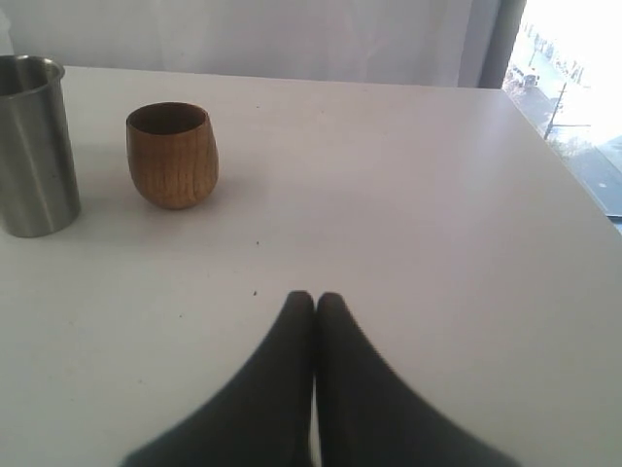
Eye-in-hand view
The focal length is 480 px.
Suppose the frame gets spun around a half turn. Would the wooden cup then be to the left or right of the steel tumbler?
Left.
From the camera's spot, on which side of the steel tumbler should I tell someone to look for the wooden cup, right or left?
Right.
